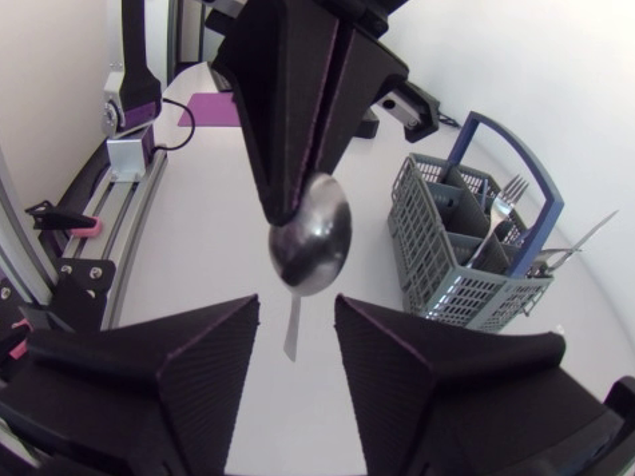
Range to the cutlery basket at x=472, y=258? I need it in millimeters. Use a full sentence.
The cutlery basket at x=472, y=258 lies at roughly 308 millimeters from the camera.
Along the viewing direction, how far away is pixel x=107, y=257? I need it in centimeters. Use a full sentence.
Pixel x=107, y=257 is at a depth of 28.6 centimeters.
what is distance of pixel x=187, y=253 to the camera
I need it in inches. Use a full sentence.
Pixel x=187, y=253 has a depth from the camera of 14.0 inches.
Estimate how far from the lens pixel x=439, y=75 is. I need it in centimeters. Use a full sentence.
The range from the camera to pixel x=439, y=75 is 104.3 centimeters.
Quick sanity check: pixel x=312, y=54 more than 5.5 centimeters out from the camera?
yes
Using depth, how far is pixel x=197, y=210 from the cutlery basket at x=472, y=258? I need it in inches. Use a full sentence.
The distance of pixel x=197, y=210 from the cutlery basket at x=472, y=258 is about 14.5 inches.
